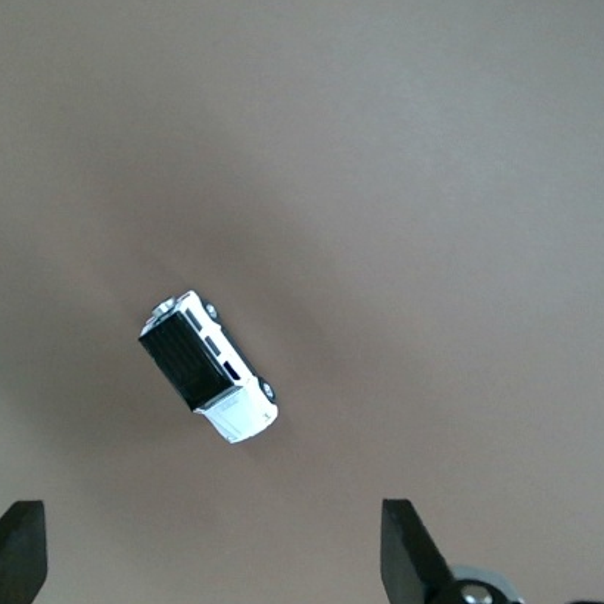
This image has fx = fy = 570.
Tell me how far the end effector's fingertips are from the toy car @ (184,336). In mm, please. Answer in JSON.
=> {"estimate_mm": 269}
